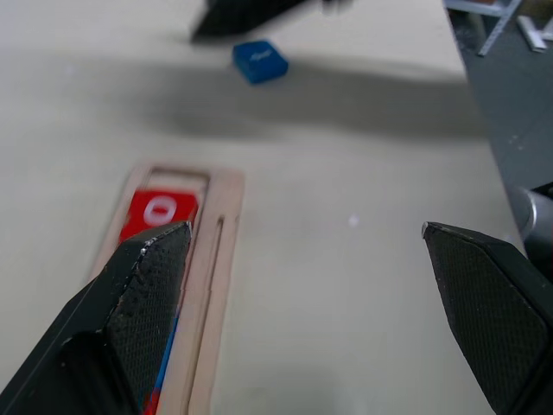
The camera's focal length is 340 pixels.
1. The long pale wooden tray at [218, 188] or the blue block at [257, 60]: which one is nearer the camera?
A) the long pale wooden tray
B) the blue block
A)
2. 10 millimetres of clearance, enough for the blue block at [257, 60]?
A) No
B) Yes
A)
